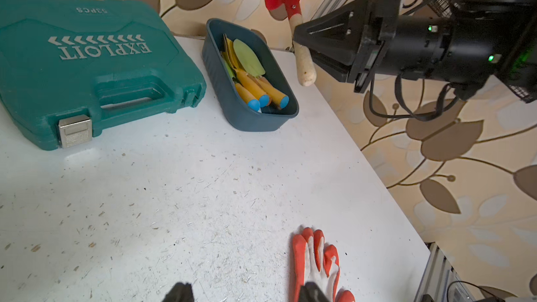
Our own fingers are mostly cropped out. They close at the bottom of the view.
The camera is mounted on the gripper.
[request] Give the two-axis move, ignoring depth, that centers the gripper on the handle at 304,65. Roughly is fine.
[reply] right by 73 millimeters; up by 73 millimeters
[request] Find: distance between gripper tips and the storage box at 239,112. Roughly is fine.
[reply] 338 millimeters
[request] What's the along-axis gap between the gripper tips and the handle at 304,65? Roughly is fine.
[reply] 235 millimeters
